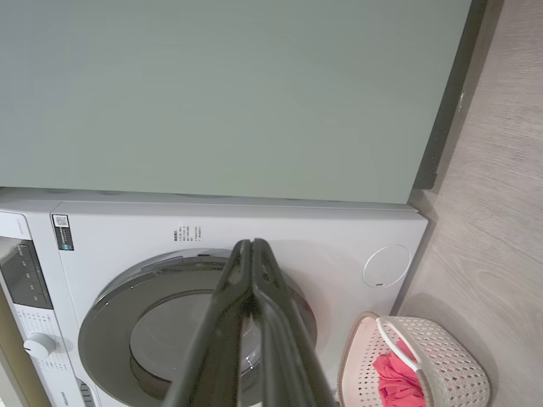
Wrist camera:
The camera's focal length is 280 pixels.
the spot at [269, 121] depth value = 46.2 centimeters
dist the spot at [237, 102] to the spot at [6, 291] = 56.4 centimeters
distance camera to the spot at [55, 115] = 38.6 centimeters
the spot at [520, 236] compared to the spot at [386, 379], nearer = The spot at [520, 236]
